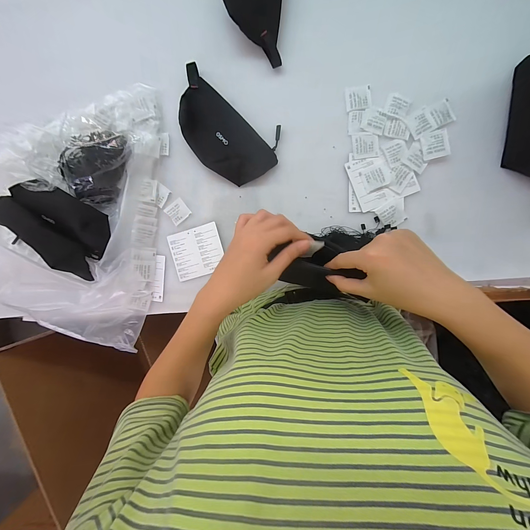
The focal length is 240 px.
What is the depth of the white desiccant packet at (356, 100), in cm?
39.9
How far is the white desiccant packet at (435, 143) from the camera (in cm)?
38.7
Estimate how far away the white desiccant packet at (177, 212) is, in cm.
44.8
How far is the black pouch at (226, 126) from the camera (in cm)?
41.8
